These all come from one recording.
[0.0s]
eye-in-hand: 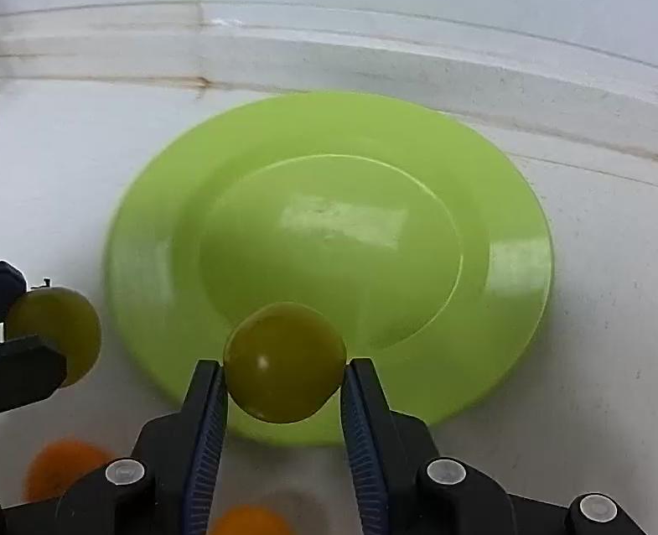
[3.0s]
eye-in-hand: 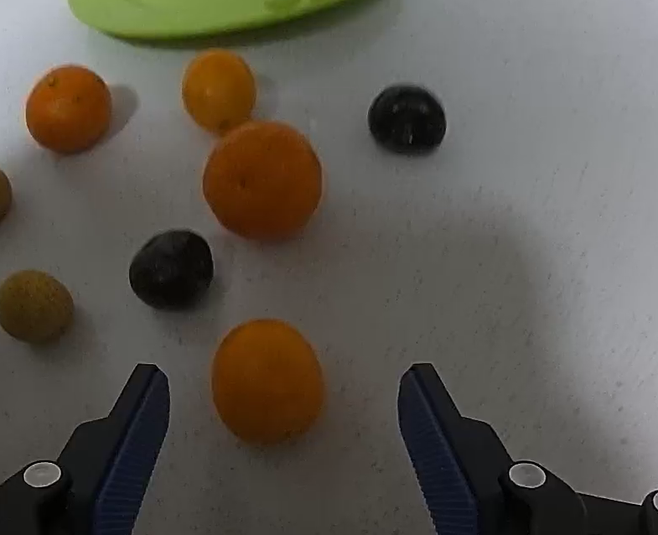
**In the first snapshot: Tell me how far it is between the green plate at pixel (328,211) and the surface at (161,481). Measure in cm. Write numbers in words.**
Twenty centimetres

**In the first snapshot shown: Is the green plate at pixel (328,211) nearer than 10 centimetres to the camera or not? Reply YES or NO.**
NO

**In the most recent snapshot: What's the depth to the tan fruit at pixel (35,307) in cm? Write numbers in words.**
Fifteen centimetres

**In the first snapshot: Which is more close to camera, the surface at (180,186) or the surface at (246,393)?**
The surface at (246,393)

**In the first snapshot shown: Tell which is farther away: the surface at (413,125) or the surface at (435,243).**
The surface at (413,125)

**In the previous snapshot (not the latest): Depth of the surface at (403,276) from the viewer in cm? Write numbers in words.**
Twenty-four centimetres

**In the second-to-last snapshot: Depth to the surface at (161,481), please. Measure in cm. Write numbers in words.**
Seven centimetres

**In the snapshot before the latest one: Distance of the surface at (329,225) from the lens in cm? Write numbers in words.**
Twenty-six centimetres

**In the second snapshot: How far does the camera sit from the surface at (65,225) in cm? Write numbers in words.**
Nineteen centimetres

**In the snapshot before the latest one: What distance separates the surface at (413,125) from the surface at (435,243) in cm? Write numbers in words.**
Eight centimetres

